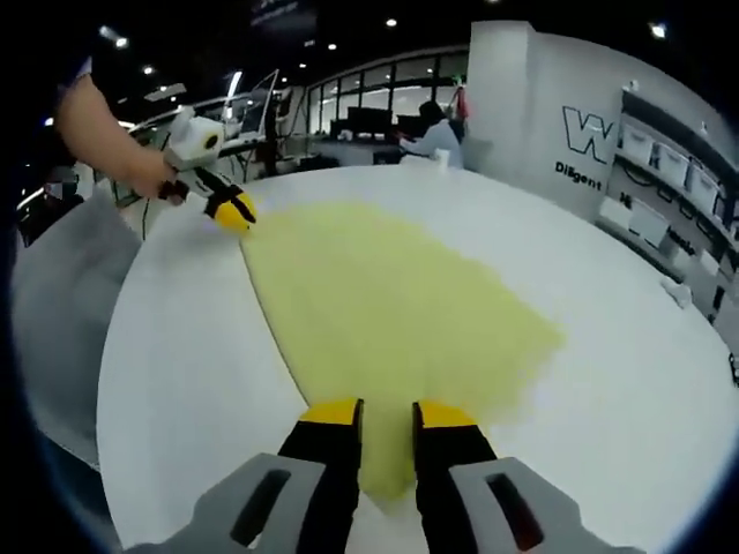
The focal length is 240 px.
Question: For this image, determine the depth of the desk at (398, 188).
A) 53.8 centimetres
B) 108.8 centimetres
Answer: A

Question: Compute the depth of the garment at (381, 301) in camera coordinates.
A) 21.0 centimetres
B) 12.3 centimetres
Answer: A

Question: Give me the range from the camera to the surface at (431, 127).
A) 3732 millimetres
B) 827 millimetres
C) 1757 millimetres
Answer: C

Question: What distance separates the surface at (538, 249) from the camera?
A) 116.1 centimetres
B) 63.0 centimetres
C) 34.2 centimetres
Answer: C

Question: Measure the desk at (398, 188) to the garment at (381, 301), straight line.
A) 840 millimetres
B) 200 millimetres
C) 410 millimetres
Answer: C

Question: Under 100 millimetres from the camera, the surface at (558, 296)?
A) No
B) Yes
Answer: A

